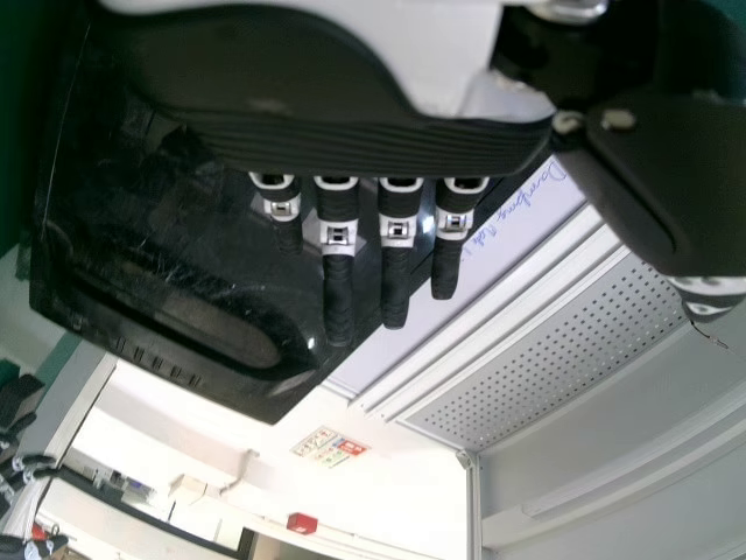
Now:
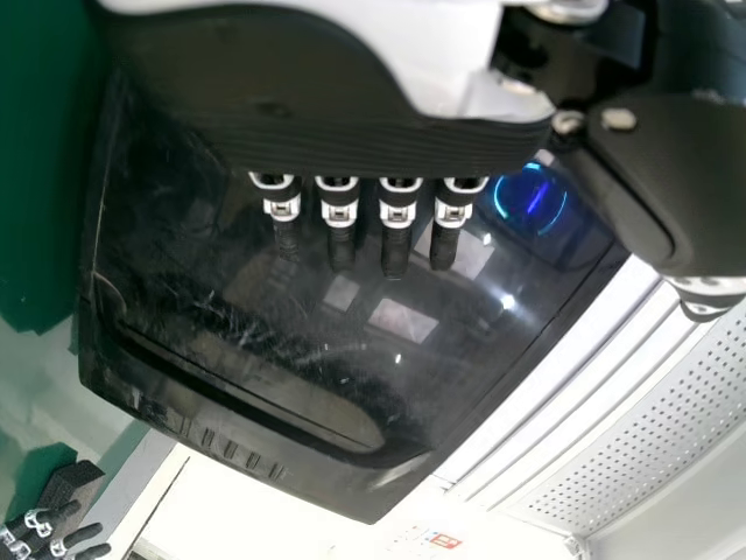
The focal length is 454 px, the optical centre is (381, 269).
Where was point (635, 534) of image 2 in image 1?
[521, 453]
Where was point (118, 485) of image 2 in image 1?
[54, 395]
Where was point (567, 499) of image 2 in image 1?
[461, 415]
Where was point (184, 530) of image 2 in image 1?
[111, 436]
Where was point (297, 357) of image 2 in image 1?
[211, 293]
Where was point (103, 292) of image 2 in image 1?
[55, 238]
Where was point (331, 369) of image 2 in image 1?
[238, 303]
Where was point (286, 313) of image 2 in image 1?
[202, 258]
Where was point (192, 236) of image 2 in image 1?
[129, 197]
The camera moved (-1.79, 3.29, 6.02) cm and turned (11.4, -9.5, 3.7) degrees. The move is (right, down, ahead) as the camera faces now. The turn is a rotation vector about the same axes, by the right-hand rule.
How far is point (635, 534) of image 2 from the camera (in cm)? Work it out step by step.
In image 1: (521, 453)
Lens distortion: too large to triangulate
Estimated depth ≈ 74.1 cm
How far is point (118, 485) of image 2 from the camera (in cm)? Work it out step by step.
In image 1: (54, 395)
Lens distortion: too large to triangulate
Estimated depth ≈ 58.6 cm
